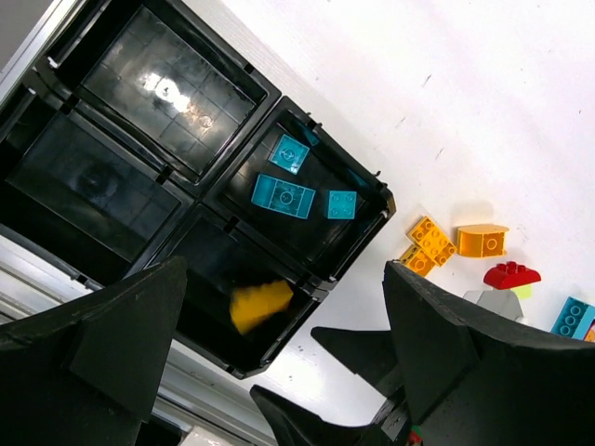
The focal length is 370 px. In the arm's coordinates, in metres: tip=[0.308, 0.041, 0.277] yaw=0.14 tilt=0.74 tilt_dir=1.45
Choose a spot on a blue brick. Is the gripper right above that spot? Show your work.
Blue brick: pixel (341, 200)
Where the gripper would land: (237, 202)
Gap right in the image: about 0.113 m
Gap up in the image: about 0.002 m
Image right, in the arm's axes = (cos(yaw), sin(yaw)) = (cos(0.14), sin(0.14)) = (0.990, 0.140)
Image up, in the arm's axes = (-sin(yaw), cos(yaw)) = (-0.140, 0.990)
Move = gap right * image right + gap up * image up = 0.113 * (0.990, 0.140) + 0.002 * (-0.140, 0.990) = (0.112, 0.018) m
New position = tip + move = (0.308, 0.041) + (0.112, 0.018) = (0.420, 0.059) m
Length of the move = sqrt(0.112^2 + 0.018^2) = 0.113 m
Lined up (within 0.02 m)? 0.113 >= 0.02, so no
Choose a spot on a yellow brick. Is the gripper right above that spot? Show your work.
Yellow brick: pixel (426, 234)
Where the gripper would land: (237, 202)
Gap right in the image: about 0.224 m
Gap up in the image: about -0.042 m
Image right, in the arm's axes = (cos(yaw), sin(yaw)) = (cos(0.14), sin(0.14)) = (0.990, 0.140)
Image up, in the arm's axes = (-sin(yaw), cos(yaw)) = (-0.140, 0.990)
Move = gap right * image right + gap up * image up = 0.224 * (0.990, 0.140) + (-0.042) * (-0.140, 0.990) = (0.228, -0.010) m
New position = tip + move = (0.308, 0.041) + (0.228, -0.010) = (0.536, 0.031) m
Length of the move = sqrt(0.228^2 + (-0.010)^2) = 0.228 m
Lined up (within 0.02 m)? 0.228 >= 0.02, so no
